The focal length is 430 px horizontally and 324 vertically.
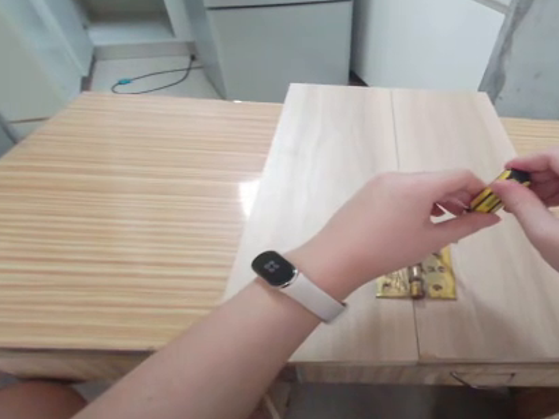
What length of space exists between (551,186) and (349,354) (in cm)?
23.9

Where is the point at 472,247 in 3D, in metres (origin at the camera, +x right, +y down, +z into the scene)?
(0.198, 0.055, 0.417)

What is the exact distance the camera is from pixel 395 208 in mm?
277

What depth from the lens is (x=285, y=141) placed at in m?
0.58

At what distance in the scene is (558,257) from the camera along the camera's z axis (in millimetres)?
224

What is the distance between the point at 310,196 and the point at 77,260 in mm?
234

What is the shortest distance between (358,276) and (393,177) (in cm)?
9.2

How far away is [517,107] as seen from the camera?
2.641ft

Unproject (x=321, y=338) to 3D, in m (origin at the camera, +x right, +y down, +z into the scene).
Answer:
(0.038, 0.143, 0.379)

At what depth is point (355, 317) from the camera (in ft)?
1.26

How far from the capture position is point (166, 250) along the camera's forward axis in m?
0.46

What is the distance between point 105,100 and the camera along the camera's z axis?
0.70m

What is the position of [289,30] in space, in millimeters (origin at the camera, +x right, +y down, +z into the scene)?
(30, -860, 1499)

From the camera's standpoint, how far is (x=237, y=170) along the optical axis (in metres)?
0.54

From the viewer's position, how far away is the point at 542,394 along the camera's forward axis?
93.5 centimetres
